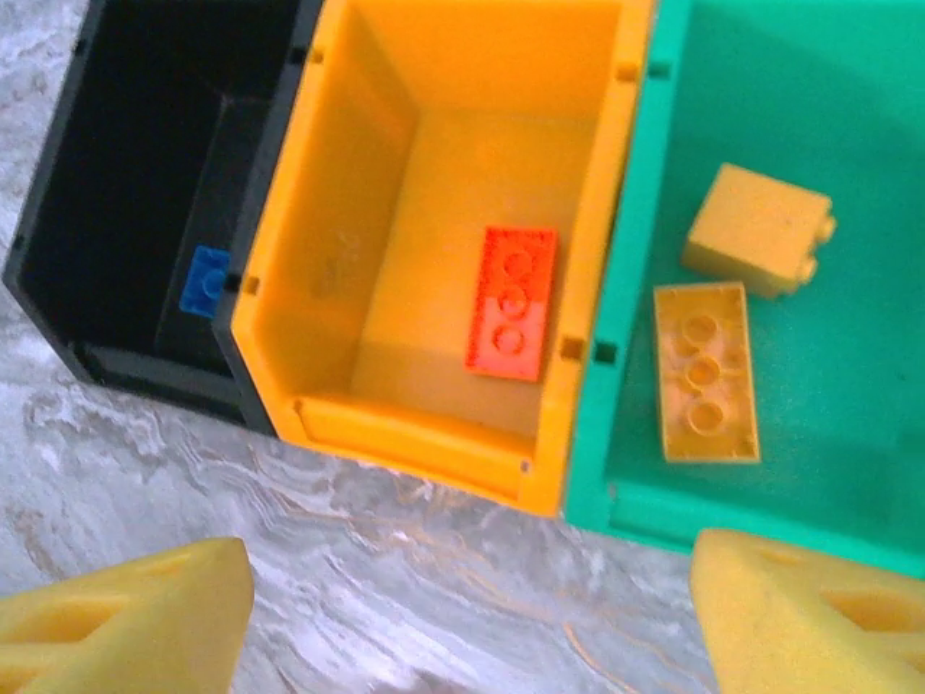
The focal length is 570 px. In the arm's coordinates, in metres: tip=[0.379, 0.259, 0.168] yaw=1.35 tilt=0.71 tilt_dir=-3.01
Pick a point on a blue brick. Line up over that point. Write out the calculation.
Blue brick: at (207, 278)
Spot straight below the gripper: (560, 513)
Gap right in the image ~ -0.161 m
Gap up in the image ~ 0.105 m
Image right, in the arm's axes = (cos(yaw), sin(yaw)) = (cos(1.35), sin(1.35)) = (0.219, 0.976)
Image up, in the arm's axes = (-sin(yaw), cos(yaw)) = (-0.976, 0.219)
Move = gap right * image right + gap up * image up = -0.161 * (0.219, 0.976) + 0.105 * (-0.976, 0.219) = (-0.138, -0.134) m
Goal = tip + move = (0.379, 0.259) + (-0.138, -0.134) = (0.241, 0.125) m
Distance to move = sqrt((-0.138)**2 + (-0.134)**2) = 0.192 m
Lined up to begin with (within 0.02 m)? 0.192 >= 0.02, so no
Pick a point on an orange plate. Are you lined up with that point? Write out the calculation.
Orange plate: at (510, 301)
Spot straight below the gripper: (560, 513)
Gap right in the image ~ -0.020 m
Gap up in the image ~ 0.085 m
Image right, in the arm's axes = (cos(yaw), sin(yaw)) = (cos(1.35), sin(1.35)) = (0.219, 0.976)
Image up, in the arm's axes = (-sin(yaw), cos(yaw)) = (-0.976, 0.219)
Move = gap right * image right + gap up * image up = -0.020 * (0.219, 0.976) + 0.085 * (-0.976, 0.219) = (-0.087, -0.001) m
Goal = tip + move = (0.379, 0.259) + (-0.087, -0.001) = (0.292, 0.258) m
Distance to move = sqrt((-0.087)**2 + (-0.001)**2) = 0.087 m
Lined up (within 0.02 m)? 0.087 >= 0.02, so no
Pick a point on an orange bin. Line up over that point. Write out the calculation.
Orange bin: at (376, 172)
Spot straight below the gripper: (560, 513)
Gap right in the image ~ -0.072 m
Gap up in the image ~ 0.143 m
Image right, in the arm's axes = (cos(yaw), sin(yaw)) = (cos(1.35), sin(1.35)) = (0.219, 0.976)
Image up, in the arm's axes = (-sin(yaw), cos(yaw)) = (-0.976, 0.219)
Move = gap right * image right + gap up * image up = -0.072 * (0.219, 0.976) + 0.143 * (-0.976, 0.219) = (-0.155, -0.039) m
Goal = tip + move = (0.379, 0.259) + (-0.155, -0.039) = (0.224, 0.220) m
Distance to move = sqrt((-0.155)**2 + (-0.039)**2) = 0.160 m
Lined up to begin with (within 0.02 m)? 0.160 >= 0.02, so no
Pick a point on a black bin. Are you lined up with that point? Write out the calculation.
Black bin: at (130, 159)
Spot straight below the gripper: (560, 513)
Gap right in the image ~ -0.192 m
Gap up in the image ~ 0.161 m
Image right, in the arm's axes = (cos(yaw), sin(yaw)) = (cos(1.35), sin(1.35)) = (0.219, 0.976)
Image up, in the arm's axes = (-sin(yaw), cos(yaw)) = (-0.976, 0.219)
Move = gap right * image right + gap up * image up = -0.192 * (0.219, 0.976) + 0.161 * (-0.976, 0.219) = (-0.199, -0.152) m
Goal = tip + move = (0.379, 0.259) + (-0.199, -0.152) = (0.180, 0.107) m
Distance to move = sqrt((-0.199)**2 + (-0.152)**2) = 0.250 m
Lined up (within 0.02 m)? 0.250 >= 0.02, so no
